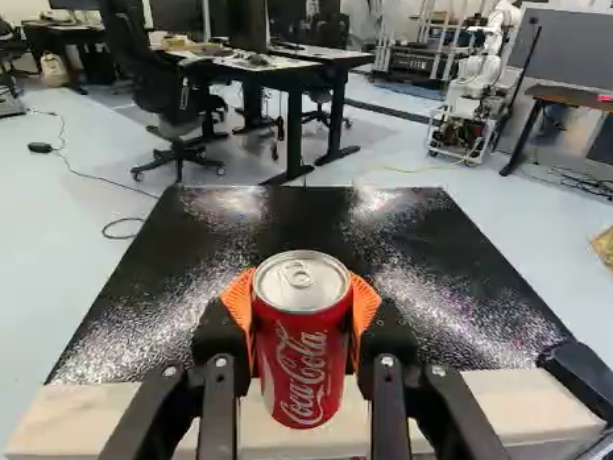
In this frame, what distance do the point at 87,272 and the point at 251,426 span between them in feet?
5.118

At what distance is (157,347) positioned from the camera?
0.875 feet

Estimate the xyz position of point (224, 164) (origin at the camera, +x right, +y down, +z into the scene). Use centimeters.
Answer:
(-62.0, -49.8, 238.9)

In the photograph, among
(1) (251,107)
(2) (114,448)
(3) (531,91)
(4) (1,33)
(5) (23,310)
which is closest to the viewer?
(2) (114,448)

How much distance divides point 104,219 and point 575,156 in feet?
12.079

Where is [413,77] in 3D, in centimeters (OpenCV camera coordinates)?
(185.5, -265.3, 551.7)

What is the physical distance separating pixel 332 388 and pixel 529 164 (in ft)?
11.469

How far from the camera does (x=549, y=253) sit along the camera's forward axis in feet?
5.852

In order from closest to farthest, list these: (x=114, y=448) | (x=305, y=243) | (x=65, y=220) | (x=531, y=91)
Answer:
(x=114, y=448), (x=305, y=243), (x=65, y=220), (x=531, y=91)

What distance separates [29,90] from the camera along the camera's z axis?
4.137 meters

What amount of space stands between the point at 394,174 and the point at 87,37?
14.133ft

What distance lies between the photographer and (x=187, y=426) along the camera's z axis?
4.66 inches

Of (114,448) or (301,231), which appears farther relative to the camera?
(301,231)

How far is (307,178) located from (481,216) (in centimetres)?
124.4

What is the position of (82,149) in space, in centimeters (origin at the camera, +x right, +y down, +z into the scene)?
(-187.5, -67.2, 259.8)

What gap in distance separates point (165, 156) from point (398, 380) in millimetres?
2596

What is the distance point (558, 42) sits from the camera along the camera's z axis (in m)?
2.562

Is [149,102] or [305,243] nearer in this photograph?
[305,243]

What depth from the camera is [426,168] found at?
2.736m

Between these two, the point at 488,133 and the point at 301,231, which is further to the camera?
the point at 488,133

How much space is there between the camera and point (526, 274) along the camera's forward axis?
64.17 inches

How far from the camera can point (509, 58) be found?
8.910 feet

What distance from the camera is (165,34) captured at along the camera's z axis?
7.888 ft
